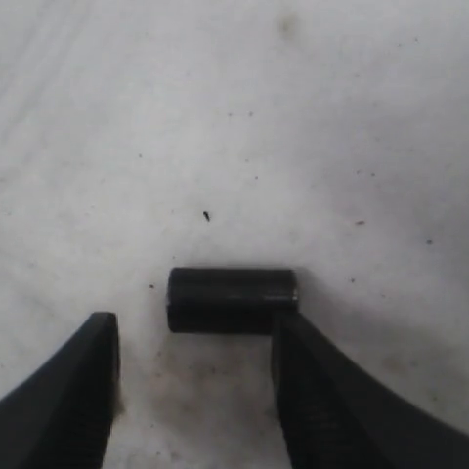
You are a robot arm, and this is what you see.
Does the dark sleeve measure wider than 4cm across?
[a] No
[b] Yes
[a]
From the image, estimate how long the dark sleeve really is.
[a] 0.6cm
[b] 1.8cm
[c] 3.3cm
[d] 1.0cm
[c]
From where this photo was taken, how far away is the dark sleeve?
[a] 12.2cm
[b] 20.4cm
[a]
